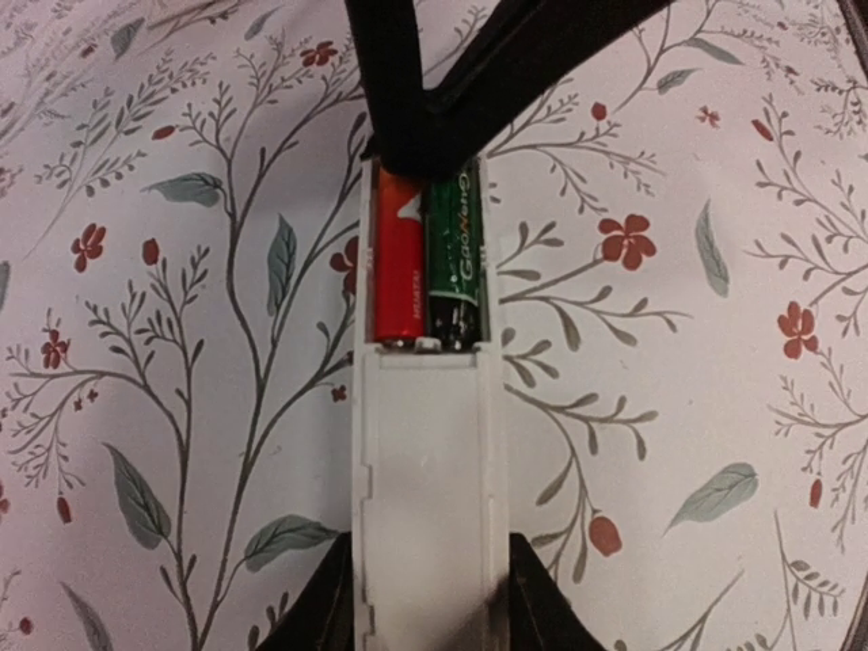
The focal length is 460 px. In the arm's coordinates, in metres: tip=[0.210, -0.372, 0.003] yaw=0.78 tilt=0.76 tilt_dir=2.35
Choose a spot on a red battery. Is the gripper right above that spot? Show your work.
Red battery: pixel (399, 257)
Spot straight below the gripper: (431, 553)
Error right in the image ≈ -0.007 m
Error up in the image ≈ 0.061 m
Image right, in the arm's axes = (cos(yaw), sin(yaw)) = (cos(0.78), sin(0.78)) = (0.711, 0.703)
Image up, in the arm's axes = (-sin(yaw), cos(yaw)) = (-0.703, 0.711)
Move = error right × image right + error up × image up = -0.007 × (0.711, 0.703) + 0.061 × (-0.703, 0.711) = (-0.048, 0.038) m
Goal = tip + move = (0.210, -0.372) + (-0.048, 0.038) = (0.162, -0.334) m
Distance to move = √((-0.048)² + 0.038²) = 0.061 m
Lined up (within 0.02 m)? 0.061 ≥ 0.02, so no
